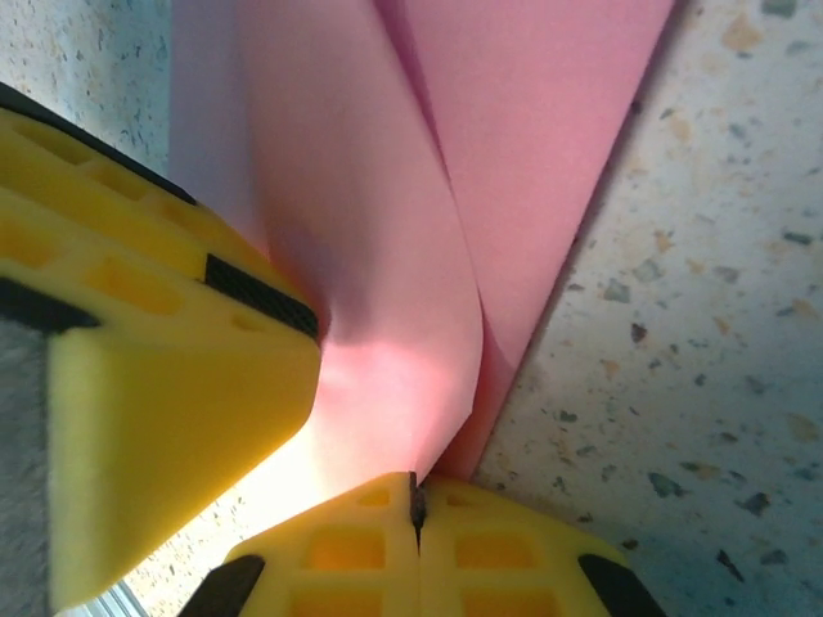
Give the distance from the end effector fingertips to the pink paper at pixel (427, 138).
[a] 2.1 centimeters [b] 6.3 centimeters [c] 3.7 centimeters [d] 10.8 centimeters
b
